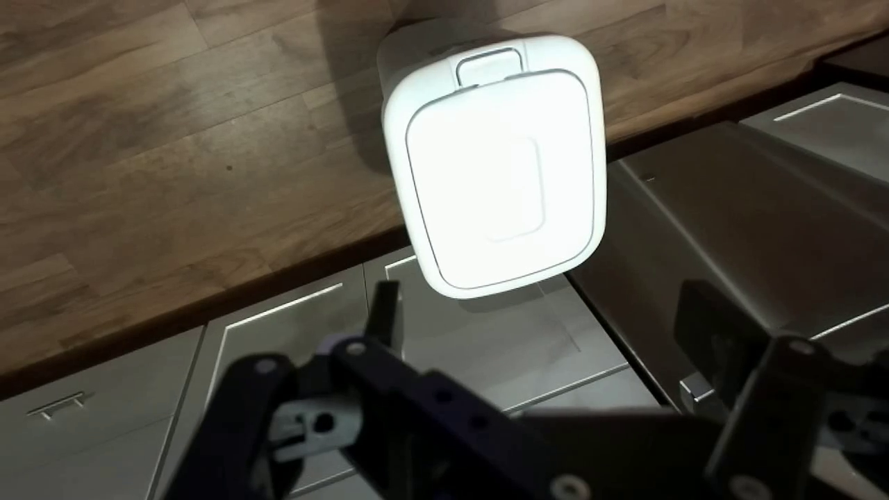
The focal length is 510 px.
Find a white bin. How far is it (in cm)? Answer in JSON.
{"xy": [495, 127], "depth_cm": 69.2}
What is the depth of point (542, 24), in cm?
120.6
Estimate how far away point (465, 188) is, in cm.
73.6
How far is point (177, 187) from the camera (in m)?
1.228
